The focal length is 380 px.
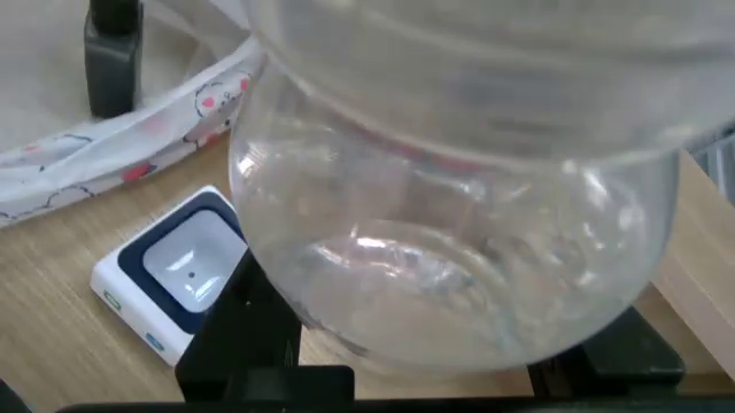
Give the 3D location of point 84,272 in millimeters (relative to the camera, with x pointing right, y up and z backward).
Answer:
(-242, -61, -322)

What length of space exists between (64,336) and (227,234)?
15.0 centimetres

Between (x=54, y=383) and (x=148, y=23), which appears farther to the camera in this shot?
(x=148, y=23)

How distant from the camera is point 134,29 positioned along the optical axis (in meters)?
0.316

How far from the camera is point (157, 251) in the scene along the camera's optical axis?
298mm

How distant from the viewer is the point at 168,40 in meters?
0.417

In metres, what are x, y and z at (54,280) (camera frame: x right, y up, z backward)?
(-0.258, -0.066, -0.310)

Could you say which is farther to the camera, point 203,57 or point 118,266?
point 203,57

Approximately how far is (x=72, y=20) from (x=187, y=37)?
0.105 metres

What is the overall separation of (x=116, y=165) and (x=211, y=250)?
0.104 metres

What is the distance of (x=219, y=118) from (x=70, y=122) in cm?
13.6

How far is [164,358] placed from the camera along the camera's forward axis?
1.002ft

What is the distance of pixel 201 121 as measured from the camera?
352mm

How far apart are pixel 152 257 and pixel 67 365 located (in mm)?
108

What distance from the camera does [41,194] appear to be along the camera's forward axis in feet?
0.921

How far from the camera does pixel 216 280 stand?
0.303m

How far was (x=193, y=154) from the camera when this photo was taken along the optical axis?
15.20 inches

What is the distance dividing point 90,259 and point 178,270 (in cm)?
9.6

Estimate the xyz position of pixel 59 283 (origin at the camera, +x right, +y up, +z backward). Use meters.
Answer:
(-0.255, -0.069, -0.311)

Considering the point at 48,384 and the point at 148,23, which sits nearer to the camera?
the point at 48,384

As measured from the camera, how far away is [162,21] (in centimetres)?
41.9
